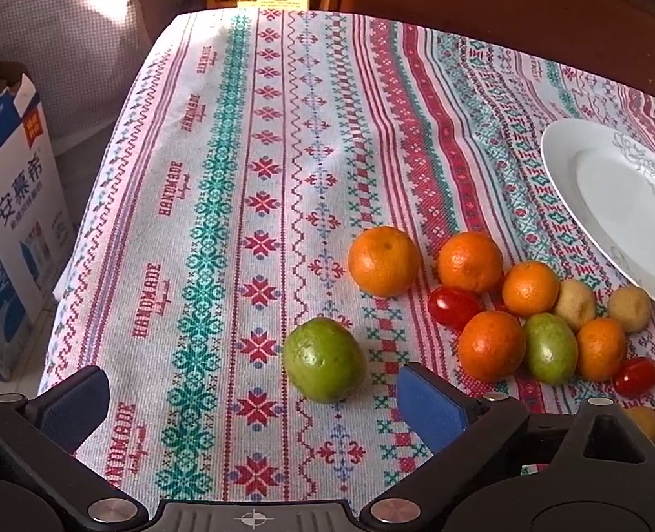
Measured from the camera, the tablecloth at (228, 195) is 24.9 centimetres away.
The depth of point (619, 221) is 30.7 centimetres.
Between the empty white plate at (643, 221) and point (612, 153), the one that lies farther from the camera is point (612, 153).
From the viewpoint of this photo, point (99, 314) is 18.9 centimetres away.
